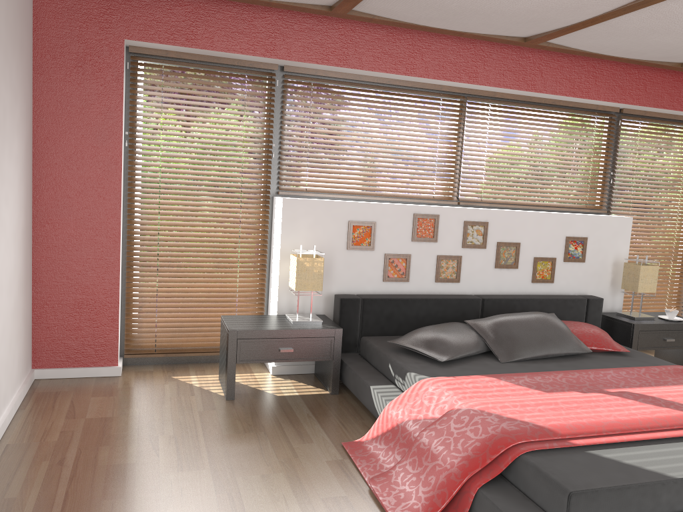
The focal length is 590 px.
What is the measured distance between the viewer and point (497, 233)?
4.43 m

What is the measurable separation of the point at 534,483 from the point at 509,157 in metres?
3.08

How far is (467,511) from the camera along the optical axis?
2.23 m

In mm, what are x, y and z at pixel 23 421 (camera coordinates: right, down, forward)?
(-1631, 847, 3036)

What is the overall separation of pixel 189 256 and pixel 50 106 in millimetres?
1242

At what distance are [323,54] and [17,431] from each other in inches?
113

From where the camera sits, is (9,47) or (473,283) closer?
(9,47)

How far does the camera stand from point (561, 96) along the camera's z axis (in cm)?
459

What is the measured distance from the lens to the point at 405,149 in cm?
441

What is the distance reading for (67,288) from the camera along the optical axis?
366 centimetres

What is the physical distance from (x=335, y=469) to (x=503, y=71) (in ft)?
10.3

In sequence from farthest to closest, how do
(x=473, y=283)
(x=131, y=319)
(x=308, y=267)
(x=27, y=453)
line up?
(x=473, y=283) → (x=131, y=319) → (x=308, y=267) → (x=27, y=453)

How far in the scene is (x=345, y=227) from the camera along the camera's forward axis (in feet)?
13.3

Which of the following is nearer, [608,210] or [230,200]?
[230,200]

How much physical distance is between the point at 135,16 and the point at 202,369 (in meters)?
2.29

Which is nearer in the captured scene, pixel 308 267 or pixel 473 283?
pixel 308 267

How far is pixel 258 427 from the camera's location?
10.3ft

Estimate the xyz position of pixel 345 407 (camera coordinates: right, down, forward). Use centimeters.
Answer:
(3, 90, 351)

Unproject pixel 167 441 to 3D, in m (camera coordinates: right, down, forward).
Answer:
(-0.86, 0.91, 2.90)

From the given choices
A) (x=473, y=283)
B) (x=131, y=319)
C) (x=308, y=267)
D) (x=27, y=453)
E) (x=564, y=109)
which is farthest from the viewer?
(x=564, y=109)

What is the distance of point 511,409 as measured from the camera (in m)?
2.62

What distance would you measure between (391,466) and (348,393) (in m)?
1.09

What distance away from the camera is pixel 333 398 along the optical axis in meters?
3.64
